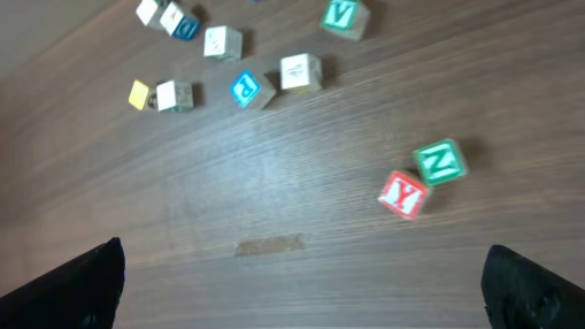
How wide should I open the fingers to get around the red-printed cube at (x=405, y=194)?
The breadth of the red-printed cube at (x=405, y=194) is about 1.3in.
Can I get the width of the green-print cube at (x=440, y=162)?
The green-print cube at (x=440, y=162) has a width of 1.3in.
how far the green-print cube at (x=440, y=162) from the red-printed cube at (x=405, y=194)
The green-print cube at (x=440, y=162) and the red-printed cube at (x=405, y=194) sit about 1.5in from each other.
